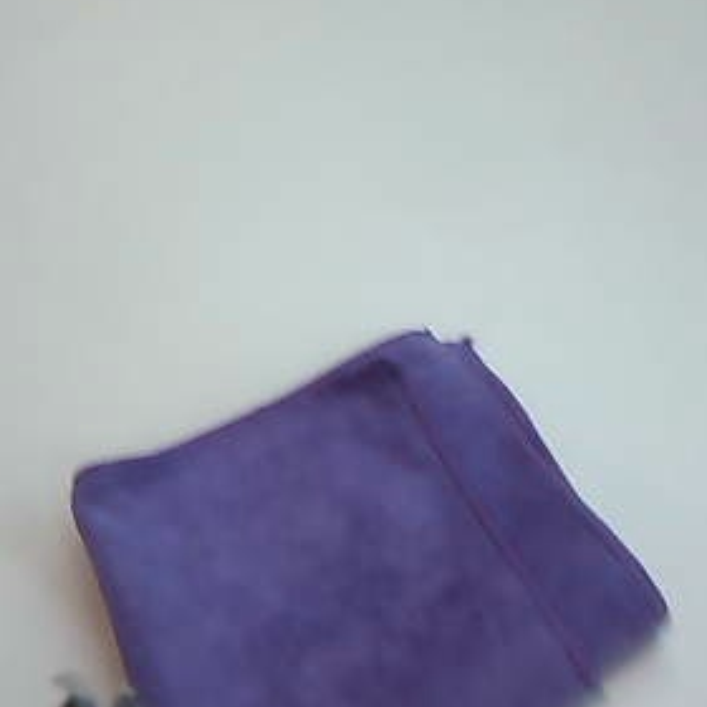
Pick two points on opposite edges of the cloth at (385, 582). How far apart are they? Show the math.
Real size ≈ 15.9 cm
Edges: (137, 688), (581, 500)
Size in pixels = √((581 − 137)² + (688 − 500)²) = 482 px
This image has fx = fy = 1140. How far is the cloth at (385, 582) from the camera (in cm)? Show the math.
Distance = focal length × real size ÷ size in pixels = 1140 × 15.9 ÷ 482 = 37.6 cm
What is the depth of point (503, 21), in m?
0.559
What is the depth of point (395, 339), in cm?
43.9
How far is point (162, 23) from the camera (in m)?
0.615
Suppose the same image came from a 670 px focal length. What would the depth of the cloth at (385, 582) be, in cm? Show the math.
Distance = focal length × real size ÷ size in pixels = 670 × 15.9 ÷ 482 = 22.1 cm
